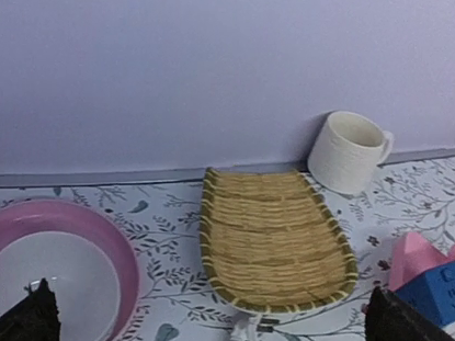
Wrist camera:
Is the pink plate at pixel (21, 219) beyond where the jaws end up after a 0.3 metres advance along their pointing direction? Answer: No.
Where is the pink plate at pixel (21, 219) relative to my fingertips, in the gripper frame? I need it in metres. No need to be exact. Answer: Left: 0.21 metres, down: 0.16 metres, forward: 0.22 metres.
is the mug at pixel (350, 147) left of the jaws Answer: No.
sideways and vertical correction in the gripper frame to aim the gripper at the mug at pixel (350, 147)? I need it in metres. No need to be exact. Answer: Right: 0.18 metres, down: 0.14 metres.
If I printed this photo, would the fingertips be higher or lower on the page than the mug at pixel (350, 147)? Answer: Lower.
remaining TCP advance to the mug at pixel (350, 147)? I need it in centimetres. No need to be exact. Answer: 35 centimetres.
